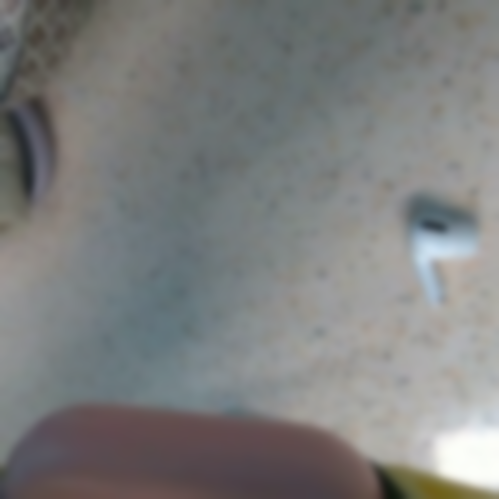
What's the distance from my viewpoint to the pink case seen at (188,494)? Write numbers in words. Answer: seven centimetres
